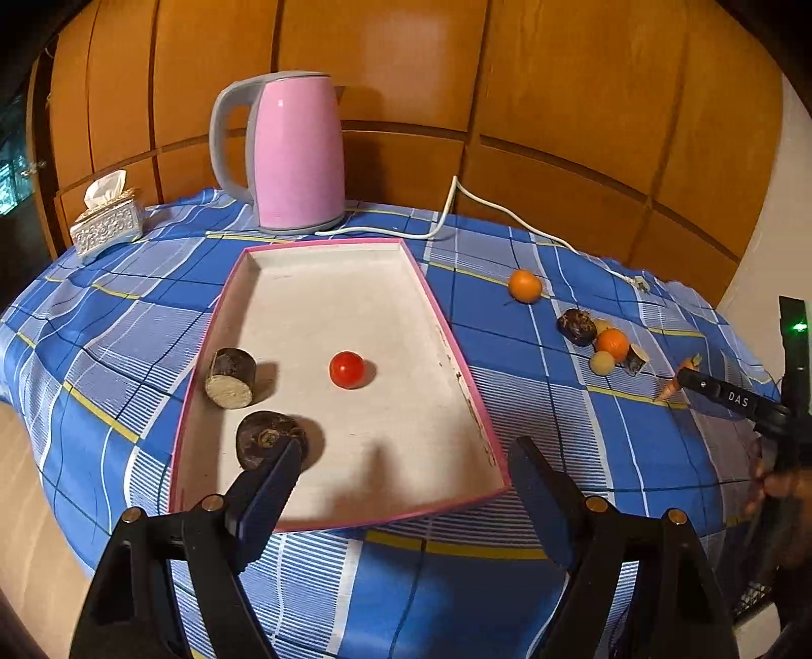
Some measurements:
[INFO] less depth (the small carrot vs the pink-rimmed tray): The pink-rimmed tray
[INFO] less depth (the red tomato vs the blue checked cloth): The blue checked cloth
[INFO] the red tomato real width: 2.5 cm
